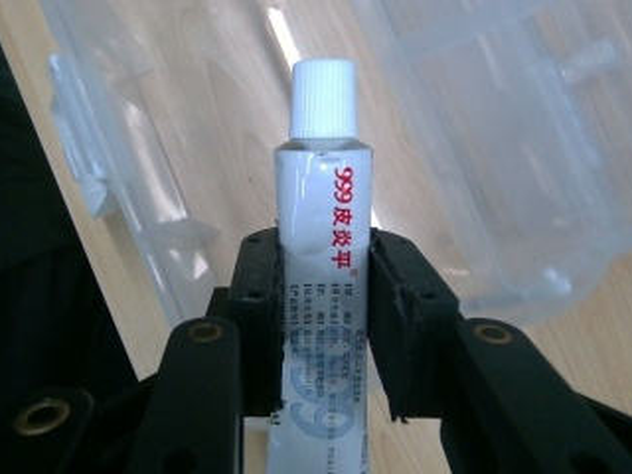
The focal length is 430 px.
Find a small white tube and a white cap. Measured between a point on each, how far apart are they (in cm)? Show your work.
Small white tube: at (324, 160), depth ~ 8.9 cm
White cap: at (320, 76), depth ~ 9.3 cm
Offset in the image plane ~ 1.9 cm
Depth offset = 9.3 - 8.9 = 0.4 cm
Distance = sqrt(offset in the image plane**2 + depth offset**2) = sqrt(1.9**2 + 0.4**2) = 1.9 cm
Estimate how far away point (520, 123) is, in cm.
28.3
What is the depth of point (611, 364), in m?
0.275
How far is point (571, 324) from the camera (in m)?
0.277
